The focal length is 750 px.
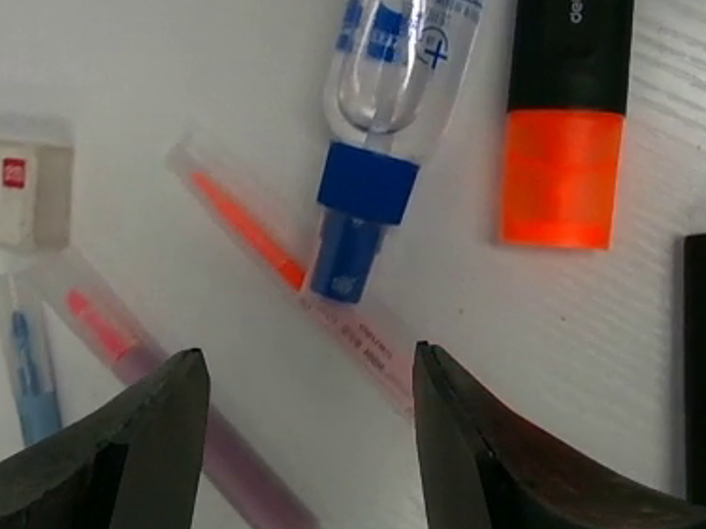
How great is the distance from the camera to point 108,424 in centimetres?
10.2

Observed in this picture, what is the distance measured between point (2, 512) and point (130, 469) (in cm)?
2.6

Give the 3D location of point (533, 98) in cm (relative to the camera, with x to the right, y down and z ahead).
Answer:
(4.2, -3.9, 17.5)

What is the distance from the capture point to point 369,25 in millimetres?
173

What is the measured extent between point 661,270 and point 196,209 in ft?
0.41

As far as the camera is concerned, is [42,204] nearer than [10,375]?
Yes

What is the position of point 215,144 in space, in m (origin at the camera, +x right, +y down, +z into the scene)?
(-0.038, -0.034, 0.207)

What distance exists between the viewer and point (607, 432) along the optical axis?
191 millimetres

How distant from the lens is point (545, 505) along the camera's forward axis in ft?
0.24

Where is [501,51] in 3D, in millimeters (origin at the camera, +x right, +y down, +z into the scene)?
(37, -54, 189)

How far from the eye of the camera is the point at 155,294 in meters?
0.22

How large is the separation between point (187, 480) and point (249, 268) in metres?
0.09

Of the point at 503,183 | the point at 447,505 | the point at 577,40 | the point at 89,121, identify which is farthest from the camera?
the point at 89,121

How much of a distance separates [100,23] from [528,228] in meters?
0.13

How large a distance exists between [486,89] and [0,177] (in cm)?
13.6

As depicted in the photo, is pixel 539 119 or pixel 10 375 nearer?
pixel 539 119

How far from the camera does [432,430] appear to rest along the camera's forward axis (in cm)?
12.3

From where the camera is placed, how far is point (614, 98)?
0.17 meters

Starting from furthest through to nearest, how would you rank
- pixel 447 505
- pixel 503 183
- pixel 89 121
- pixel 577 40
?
pixel 89 121, pixel 503 183, pixel 577 40, pixel 447 505

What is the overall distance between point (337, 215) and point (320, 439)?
0.07 metres

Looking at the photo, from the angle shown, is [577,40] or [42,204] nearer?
[577,40]

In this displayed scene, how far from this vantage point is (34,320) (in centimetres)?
22.4

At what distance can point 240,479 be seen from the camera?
209 mm
